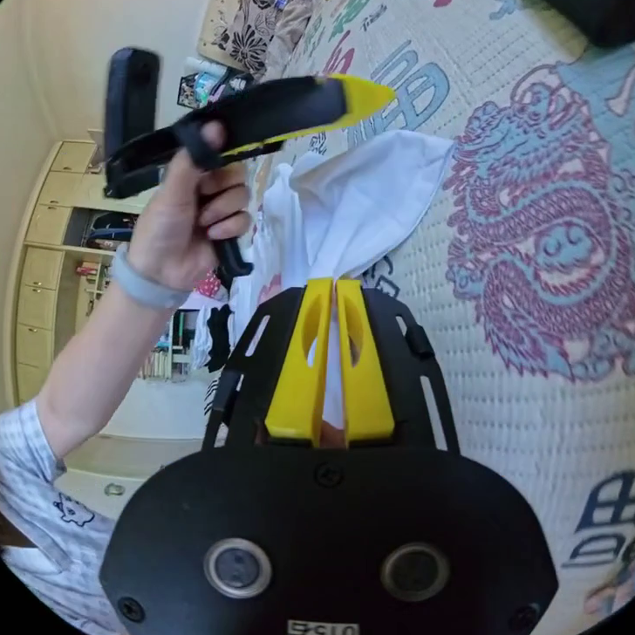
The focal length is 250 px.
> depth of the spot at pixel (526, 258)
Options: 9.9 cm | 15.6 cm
9.9 cm
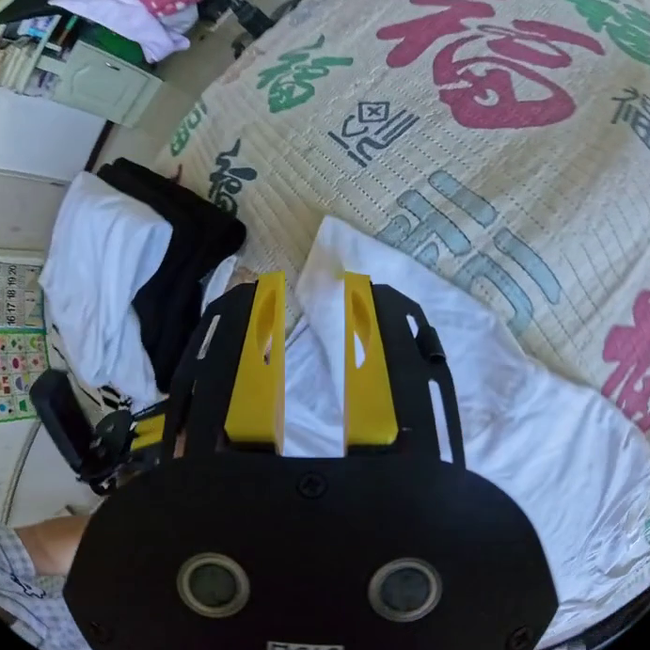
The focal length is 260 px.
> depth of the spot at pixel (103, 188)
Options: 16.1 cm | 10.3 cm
16.1 cm
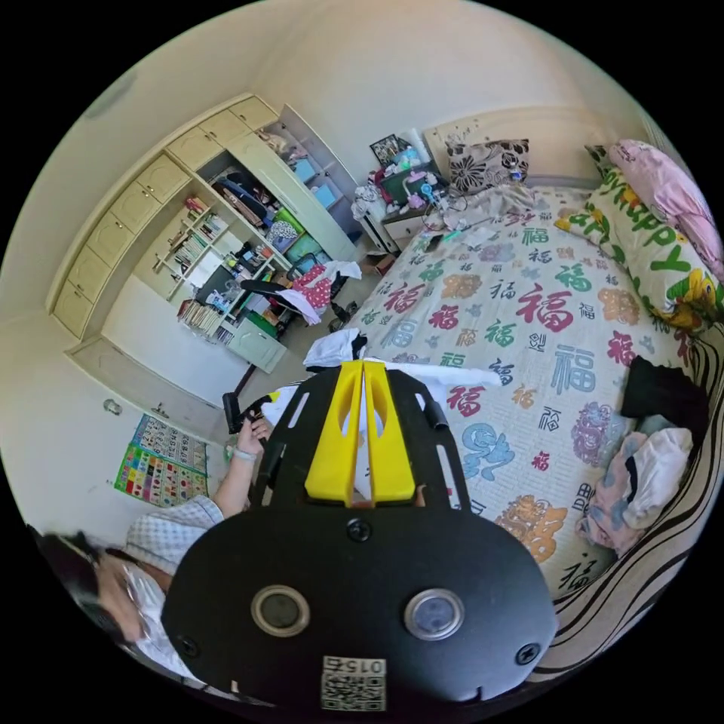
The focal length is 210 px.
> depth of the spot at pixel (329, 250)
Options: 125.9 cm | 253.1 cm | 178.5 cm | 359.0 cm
253.1 cm
